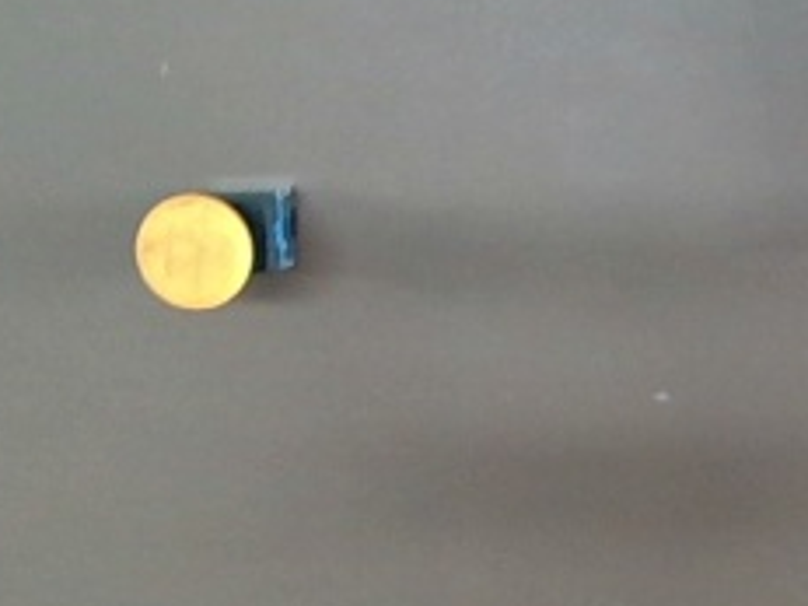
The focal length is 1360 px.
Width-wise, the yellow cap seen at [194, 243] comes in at 3.9 cm.
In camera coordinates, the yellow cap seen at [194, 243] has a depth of 45.1 cm.
